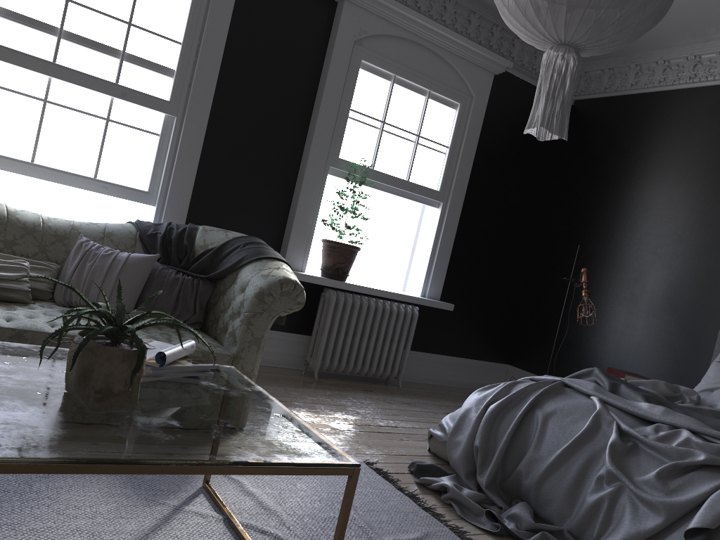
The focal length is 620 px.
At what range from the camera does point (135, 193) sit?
15.9ft

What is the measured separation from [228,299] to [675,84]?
197 inches

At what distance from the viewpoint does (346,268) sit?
5.67 meters

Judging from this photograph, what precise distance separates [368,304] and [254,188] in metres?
1.49

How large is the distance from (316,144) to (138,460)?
170 inches

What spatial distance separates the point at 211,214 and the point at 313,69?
157 centimetres

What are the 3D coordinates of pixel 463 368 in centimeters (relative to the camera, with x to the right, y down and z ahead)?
(117, 96, 701)

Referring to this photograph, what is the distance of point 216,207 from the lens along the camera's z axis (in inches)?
207

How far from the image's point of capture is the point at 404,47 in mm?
5864

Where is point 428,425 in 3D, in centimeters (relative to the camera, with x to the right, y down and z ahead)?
(54, 113, 493)

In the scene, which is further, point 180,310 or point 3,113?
point 3,113

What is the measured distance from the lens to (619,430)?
322 centimetres

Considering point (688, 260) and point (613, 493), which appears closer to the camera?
point (613, 493)

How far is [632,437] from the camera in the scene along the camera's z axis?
3.17 m

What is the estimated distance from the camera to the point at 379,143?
5888 millimetres

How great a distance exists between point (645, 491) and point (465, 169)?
4131 mm

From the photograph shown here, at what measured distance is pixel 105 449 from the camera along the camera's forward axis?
5.03ft

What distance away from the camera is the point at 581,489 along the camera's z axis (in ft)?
10.4

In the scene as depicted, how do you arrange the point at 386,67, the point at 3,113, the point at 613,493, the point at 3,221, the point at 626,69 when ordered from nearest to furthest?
the point at 613,493 → the point at 3,221 → the point at 3,113 → the point at 386,67 → the point at 626,69

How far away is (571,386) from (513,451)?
24.1 inches

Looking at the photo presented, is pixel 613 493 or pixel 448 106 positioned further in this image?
pixel 448 106

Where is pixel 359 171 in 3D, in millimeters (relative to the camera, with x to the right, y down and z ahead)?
(-3, -1036, 5803)

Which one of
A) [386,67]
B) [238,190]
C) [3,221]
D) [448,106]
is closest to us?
[3,221]
